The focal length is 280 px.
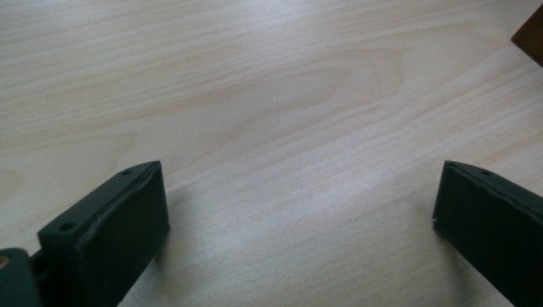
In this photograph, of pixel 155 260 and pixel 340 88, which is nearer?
pixel 155 260

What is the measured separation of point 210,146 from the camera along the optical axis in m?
0.112

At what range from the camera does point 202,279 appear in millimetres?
90

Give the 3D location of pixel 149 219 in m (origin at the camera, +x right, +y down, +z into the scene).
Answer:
(-0.033, 0.018, 0.075)

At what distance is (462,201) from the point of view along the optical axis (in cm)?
7.2

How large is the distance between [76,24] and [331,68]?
13.4 cm

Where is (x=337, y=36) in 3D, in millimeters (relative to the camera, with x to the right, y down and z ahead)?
(33, -60, 141)

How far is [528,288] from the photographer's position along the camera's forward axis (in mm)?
59

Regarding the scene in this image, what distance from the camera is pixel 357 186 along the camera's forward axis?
0.104 metres

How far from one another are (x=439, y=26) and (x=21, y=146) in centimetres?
20.2

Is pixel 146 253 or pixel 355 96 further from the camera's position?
pixel 355 96

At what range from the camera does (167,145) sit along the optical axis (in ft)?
0.368

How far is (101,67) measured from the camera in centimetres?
13.1

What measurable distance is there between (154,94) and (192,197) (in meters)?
0.054

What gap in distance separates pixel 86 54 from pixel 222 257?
12.0 cm

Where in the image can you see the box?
[529, 35]

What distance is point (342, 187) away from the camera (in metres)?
0.104

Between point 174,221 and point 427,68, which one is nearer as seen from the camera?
point 174,221
